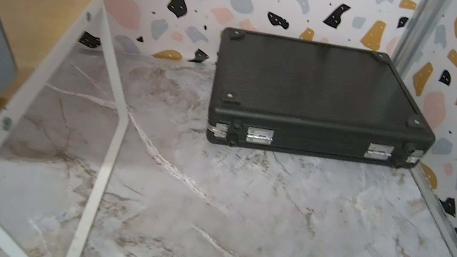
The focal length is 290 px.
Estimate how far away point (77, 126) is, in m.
0.371
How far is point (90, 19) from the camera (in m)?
0.255
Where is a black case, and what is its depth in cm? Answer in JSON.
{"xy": [322, 100], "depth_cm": 38.5}
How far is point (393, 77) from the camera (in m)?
0.452
